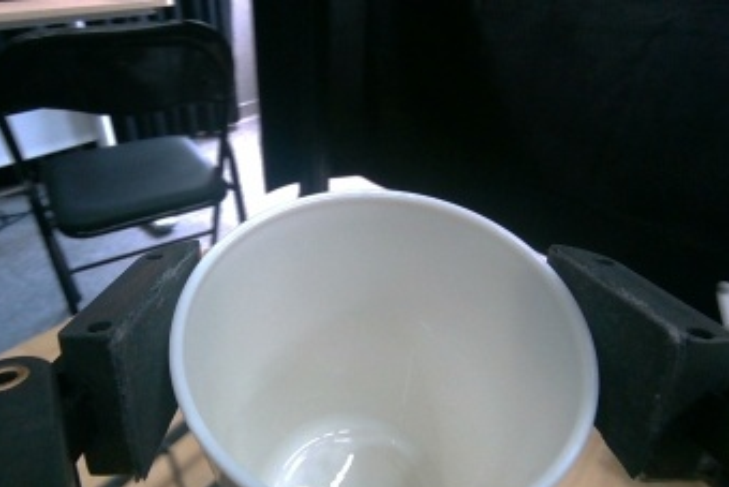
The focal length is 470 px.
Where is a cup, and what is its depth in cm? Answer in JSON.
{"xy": [378, 355], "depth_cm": 12.3}
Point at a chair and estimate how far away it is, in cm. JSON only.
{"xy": [116, 176], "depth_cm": 104.6}
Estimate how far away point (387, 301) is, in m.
0.111
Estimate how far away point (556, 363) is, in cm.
8.3
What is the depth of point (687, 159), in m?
0.924
